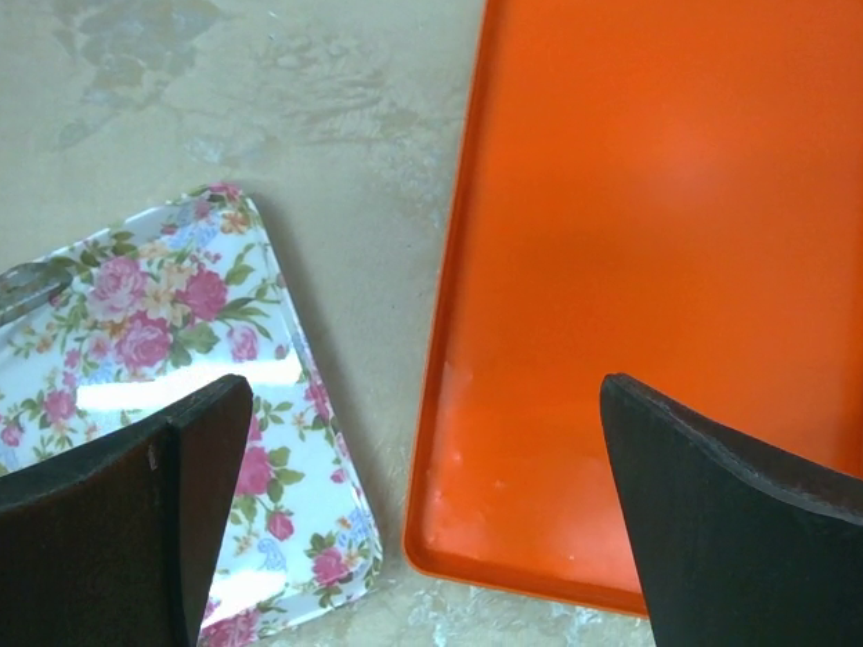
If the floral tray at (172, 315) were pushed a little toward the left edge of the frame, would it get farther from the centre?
yes
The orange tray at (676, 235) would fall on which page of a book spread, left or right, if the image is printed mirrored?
left
